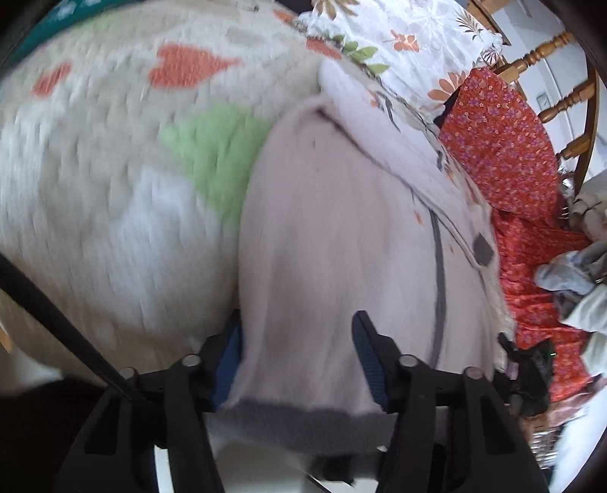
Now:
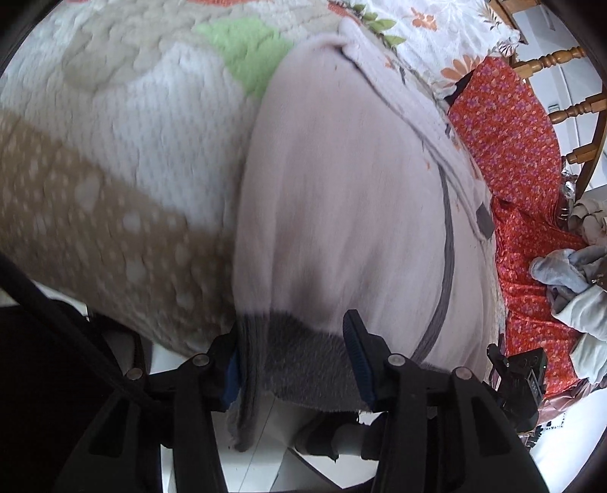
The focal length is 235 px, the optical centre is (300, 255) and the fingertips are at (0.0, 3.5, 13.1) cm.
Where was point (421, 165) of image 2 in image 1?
[411, 223]
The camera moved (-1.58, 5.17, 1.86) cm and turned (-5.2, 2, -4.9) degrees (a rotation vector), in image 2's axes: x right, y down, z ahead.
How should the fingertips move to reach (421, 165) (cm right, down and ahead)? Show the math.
Same point in image 1: (411, 223)
Lens distortion: too large to triangulate
Depth ≈ 21.9 cm
Right of the camera ≈ 13.3 cm
Down from the camera ≈ -9.8 cm
Offset = (right, down, depth) − fingertips = (13.3, -9.8, 21.9) − (0.0, 3.5, 13.1) = (13.3, -13.3, 8.8) cm
Between the fingers? no
